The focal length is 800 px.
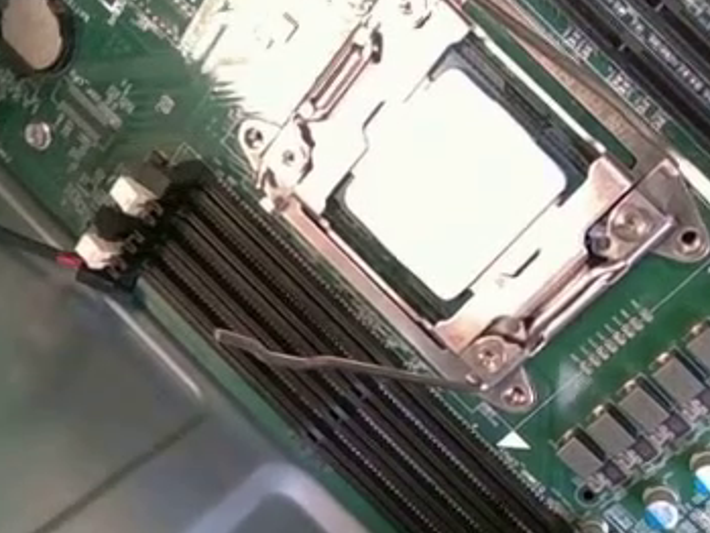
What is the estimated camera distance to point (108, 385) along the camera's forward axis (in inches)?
8.22

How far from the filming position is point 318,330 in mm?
218

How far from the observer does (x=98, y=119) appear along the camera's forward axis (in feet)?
0.756

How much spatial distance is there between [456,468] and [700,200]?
91 millimetres

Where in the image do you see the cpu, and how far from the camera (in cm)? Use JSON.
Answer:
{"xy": [452, 182], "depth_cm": 18.8}

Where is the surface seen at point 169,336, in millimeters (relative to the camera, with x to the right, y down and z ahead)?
(-54, 21, 234)

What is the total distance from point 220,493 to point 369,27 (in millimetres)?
121

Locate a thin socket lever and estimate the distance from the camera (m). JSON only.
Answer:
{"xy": [340, 365], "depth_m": 0.214}

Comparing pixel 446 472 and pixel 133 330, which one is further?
pixel 133 330

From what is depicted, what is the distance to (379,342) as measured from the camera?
0.213 m

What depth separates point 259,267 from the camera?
222 millimetres

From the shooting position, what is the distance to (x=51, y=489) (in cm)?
17.4

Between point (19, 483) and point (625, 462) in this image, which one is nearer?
point (19, 483)

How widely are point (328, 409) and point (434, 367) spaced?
3.3 centimetres

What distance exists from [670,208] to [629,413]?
0.048m

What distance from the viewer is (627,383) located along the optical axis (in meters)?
0.190

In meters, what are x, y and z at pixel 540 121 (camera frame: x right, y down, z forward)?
(0.042, -0.032, 0.184)

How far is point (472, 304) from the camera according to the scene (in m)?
0.193

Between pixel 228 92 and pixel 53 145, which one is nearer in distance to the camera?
pixel 228 92
